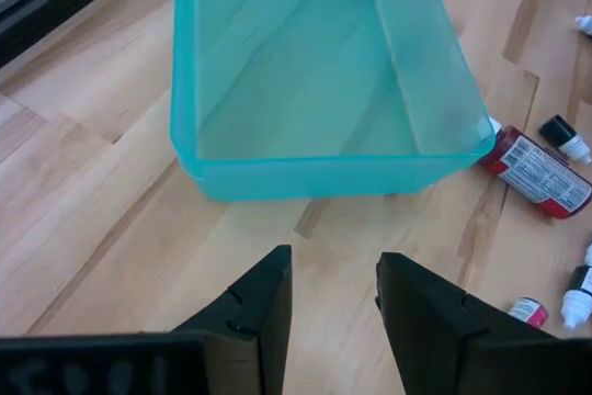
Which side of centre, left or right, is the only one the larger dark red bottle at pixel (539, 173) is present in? right
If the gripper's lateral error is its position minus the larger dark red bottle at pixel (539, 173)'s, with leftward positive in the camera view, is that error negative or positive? positive
